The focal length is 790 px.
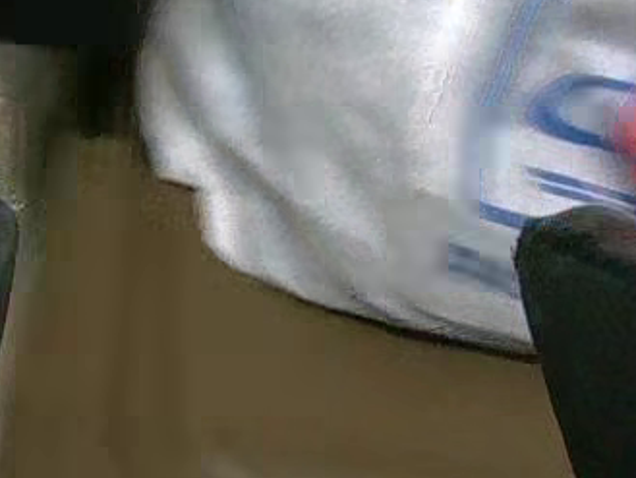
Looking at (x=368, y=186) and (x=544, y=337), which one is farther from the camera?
(x=368, y=186)

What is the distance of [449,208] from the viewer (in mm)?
268

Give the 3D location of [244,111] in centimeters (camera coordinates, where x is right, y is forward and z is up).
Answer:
(-3.1, 32.5, 5.3)

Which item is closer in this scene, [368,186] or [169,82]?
[368,186]

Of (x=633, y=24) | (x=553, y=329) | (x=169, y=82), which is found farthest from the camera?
(x=169, y=82)

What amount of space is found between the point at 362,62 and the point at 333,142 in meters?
0.030

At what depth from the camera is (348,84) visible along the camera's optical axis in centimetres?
27.9

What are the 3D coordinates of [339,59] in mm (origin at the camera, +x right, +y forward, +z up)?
(7, 281, 64)

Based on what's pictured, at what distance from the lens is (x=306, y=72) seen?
29.3 centimetres

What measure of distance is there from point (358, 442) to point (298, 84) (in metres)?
0.130

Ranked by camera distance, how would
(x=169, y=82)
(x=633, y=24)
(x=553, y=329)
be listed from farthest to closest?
(x=169, y=82) → (x=633, y=24) → (x=553, y=329)

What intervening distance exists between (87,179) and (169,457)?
0.152m

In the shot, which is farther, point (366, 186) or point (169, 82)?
point (169, 82)

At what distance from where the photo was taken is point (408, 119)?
0.266 m

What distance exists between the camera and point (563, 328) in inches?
3.74

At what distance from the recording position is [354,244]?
286mm

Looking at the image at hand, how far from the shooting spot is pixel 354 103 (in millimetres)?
277

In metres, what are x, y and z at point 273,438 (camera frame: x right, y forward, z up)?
(-0.014, 0.246, -0.061)

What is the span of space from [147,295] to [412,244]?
0.316 feet

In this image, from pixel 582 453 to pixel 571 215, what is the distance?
0.027 m

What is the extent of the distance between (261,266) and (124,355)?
73 millimetres

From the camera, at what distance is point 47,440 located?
224mm

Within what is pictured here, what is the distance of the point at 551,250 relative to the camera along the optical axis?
0.319ft
